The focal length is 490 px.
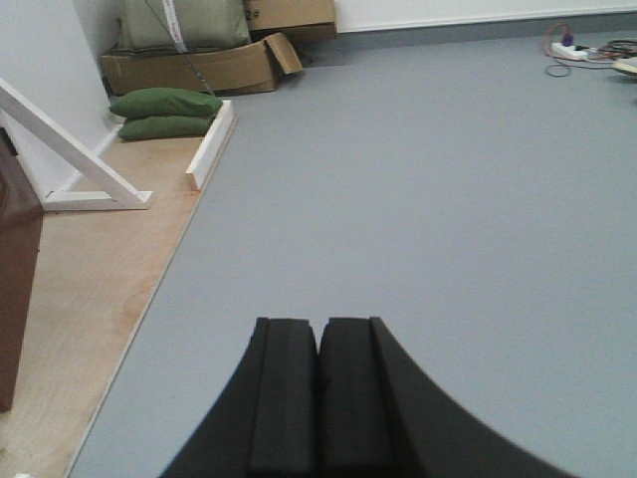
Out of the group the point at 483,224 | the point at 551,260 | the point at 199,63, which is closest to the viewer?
the point at 551,260

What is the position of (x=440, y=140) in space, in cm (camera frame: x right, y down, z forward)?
(50.3, -33.5, 202.0)

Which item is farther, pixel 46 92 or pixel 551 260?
pixel 46 92

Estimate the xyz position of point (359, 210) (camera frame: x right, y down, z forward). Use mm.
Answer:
(145, -41, 1693)

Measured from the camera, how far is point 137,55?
2.510 m

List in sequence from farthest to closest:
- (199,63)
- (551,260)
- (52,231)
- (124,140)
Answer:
(199,63) > (124,140) > (52,231) > (551,260)

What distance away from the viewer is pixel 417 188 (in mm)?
1766

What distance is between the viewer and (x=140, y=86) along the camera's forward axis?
2665mm

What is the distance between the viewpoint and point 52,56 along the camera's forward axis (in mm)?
1914

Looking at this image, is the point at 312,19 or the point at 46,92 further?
the point at 312,19

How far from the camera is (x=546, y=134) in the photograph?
1.963 meters

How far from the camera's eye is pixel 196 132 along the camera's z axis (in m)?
2.226

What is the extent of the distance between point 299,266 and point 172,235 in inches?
18.67

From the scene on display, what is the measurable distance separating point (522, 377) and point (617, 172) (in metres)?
0.978

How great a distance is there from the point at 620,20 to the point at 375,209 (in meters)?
2.163

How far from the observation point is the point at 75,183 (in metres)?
1.988

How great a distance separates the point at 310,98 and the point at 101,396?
1.769 m

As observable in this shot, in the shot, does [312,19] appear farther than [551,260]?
Yes

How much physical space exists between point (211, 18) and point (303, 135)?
78.6 cm

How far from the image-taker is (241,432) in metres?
0.092

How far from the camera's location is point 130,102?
2204 mm

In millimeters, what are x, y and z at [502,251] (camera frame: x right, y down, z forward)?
(542, 85, 1452)

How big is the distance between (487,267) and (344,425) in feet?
4.575
